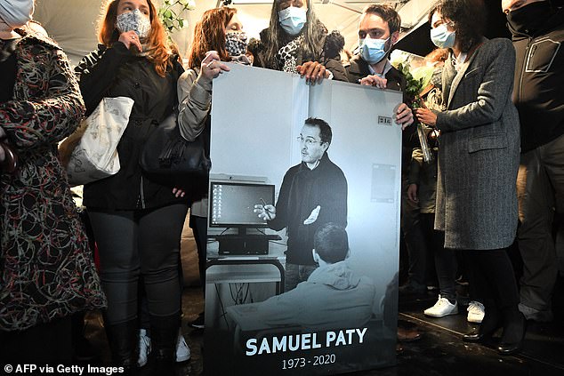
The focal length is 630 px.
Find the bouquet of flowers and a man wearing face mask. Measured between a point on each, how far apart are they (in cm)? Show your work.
Bouquet of flowers: at (414, 88), depth: about 275.0 cm
Man wearing face mask: at (378, 54), depth: about 262.2 cm
Difference in the image plane: about 21.6 cm
Depth difference = 275.0 - 262.2 = 12.8 cm
Straight-line distance = sqrt(difference in the image plane^2 + depth difference^2) = sqrt(21.6^2 + 12.8^2) = 25.1 cm
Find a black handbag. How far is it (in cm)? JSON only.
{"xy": [173, 154], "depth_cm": 219.4}
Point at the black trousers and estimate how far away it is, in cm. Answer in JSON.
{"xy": [140, 258], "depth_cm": 230.4}
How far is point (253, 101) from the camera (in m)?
2.104
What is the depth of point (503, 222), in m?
2.486
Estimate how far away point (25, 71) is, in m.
1.853
